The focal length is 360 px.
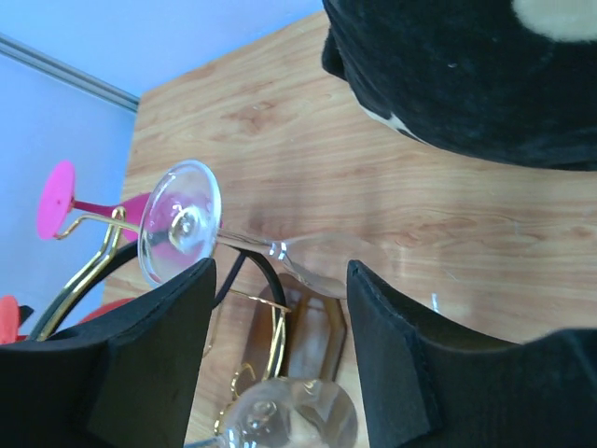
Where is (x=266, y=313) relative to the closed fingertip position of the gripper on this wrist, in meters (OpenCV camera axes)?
(-0.033, 0.102, 0.333)

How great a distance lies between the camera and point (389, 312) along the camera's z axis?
9.0 cm

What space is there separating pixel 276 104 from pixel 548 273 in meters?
0.417

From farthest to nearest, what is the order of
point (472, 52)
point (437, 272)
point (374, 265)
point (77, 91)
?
point (77, 91)
point (374, 265)
point (437, 272)
point (472, 52)

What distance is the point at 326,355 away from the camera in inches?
15.82

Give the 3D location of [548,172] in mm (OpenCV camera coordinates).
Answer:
(221, -43, 314)

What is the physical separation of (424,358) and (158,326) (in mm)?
60

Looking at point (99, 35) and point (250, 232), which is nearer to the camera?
point (250, 232)

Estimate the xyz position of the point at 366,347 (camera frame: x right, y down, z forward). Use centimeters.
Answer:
(2.1, 3.8, 11.0)

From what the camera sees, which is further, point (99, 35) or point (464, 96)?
point (99, 35)

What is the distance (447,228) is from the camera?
14.17 inches

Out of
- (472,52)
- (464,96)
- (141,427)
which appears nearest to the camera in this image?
(141,427)

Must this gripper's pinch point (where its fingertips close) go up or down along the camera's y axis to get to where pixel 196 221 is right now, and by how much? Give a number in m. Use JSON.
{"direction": "up", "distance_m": 0.020}

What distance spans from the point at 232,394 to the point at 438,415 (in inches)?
19.22

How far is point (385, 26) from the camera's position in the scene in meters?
0.185

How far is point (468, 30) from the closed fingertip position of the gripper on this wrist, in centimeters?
13.1

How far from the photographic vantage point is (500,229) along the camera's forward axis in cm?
32.9

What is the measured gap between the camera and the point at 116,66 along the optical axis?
0.776m

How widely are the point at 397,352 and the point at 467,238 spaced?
304 mm

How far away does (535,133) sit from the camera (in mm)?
205

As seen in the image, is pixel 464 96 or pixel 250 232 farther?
pixel 250 232

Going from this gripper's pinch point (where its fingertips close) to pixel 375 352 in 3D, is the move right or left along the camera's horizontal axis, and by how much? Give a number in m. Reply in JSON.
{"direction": "right", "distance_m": 0.028}

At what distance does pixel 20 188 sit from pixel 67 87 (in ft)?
0.816

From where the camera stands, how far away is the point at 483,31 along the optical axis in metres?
0.153

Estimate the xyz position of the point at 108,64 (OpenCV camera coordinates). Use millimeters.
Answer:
(-402, -336, 771)

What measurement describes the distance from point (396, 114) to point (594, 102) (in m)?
0.127

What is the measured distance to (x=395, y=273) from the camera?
1.261 feet
